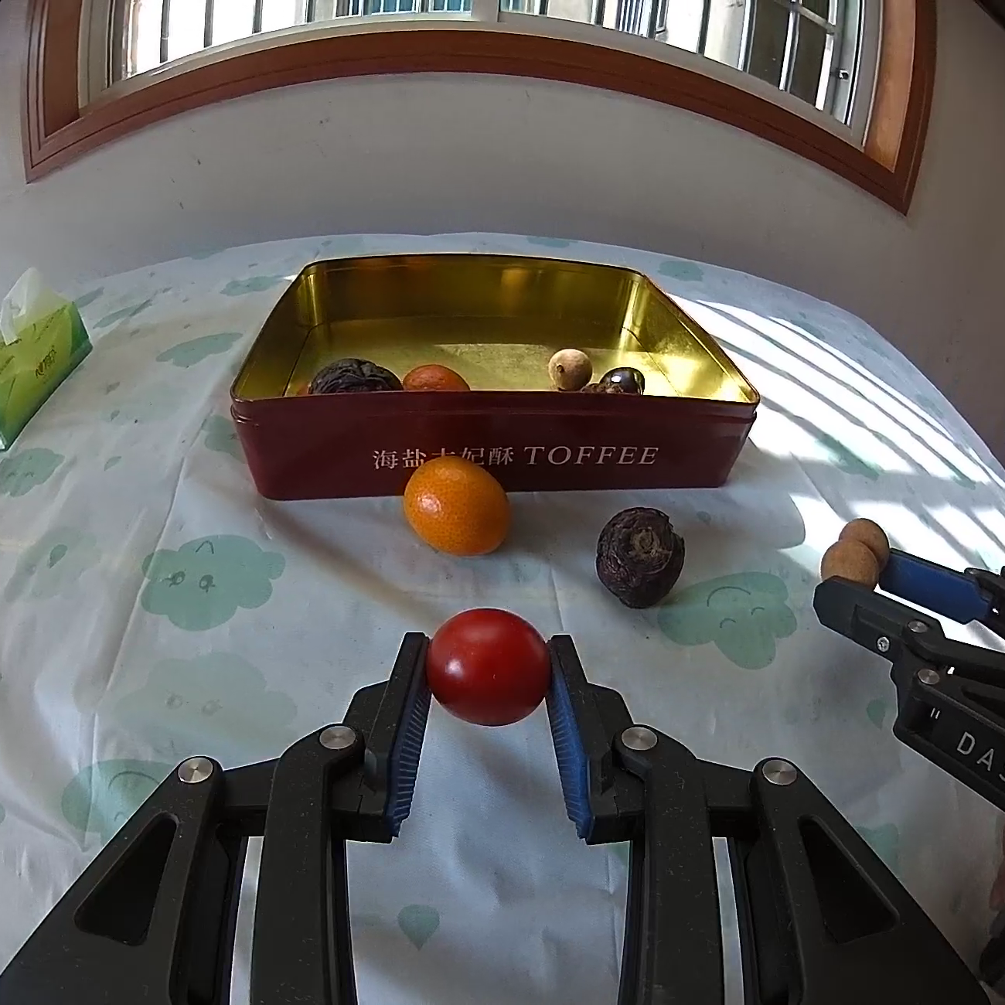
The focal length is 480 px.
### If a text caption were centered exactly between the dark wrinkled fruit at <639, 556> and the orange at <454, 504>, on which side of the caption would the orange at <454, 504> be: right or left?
Left

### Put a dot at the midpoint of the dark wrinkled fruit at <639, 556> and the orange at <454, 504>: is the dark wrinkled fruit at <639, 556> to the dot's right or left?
Right

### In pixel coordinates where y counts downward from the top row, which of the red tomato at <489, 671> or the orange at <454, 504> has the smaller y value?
The orange

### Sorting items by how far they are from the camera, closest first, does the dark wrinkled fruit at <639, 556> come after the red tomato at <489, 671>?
Yes

